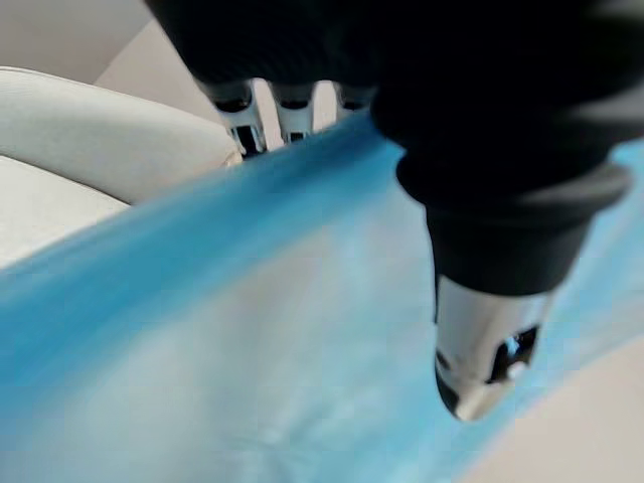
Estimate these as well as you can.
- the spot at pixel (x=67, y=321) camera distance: 14.7 cm
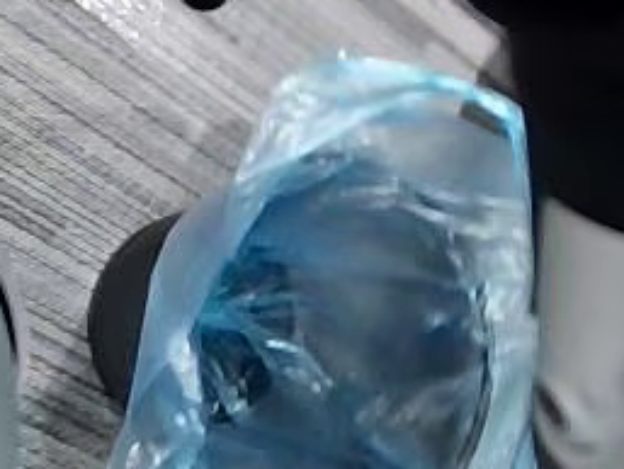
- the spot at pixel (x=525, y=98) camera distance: 6.2 cm
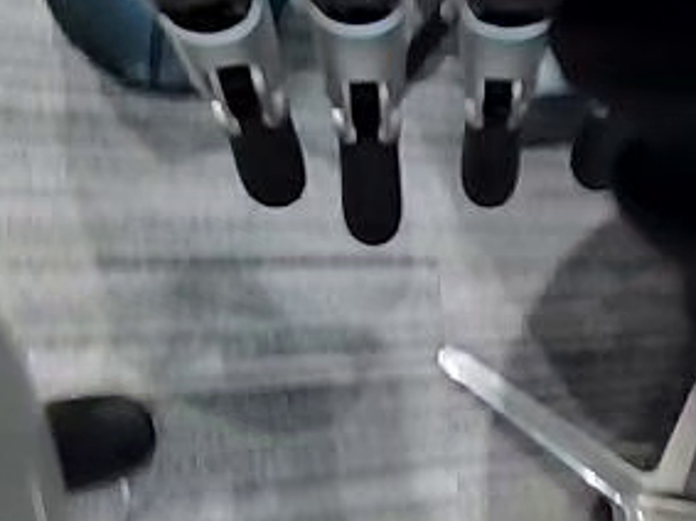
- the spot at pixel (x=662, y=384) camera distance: 70.8 cm
